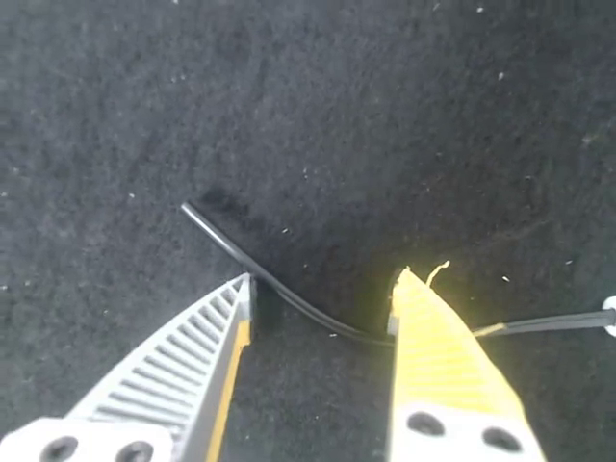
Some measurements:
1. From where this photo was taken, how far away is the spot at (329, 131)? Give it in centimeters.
The camera is 11.8 cm from the spot at (329, 131).
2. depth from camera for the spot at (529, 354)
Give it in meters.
Somewhere near 0.135 m.
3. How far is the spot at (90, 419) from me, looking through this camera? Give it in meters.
Roughly 0.077 m from the viewpoint.
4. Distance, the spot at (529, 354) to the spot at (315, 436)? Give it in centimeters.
About 7.1 cm apart.
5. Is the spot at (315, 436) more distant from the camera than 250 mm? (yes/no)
no
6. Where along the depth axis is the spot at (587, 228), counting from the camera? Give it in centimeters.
12.8 cm or so.
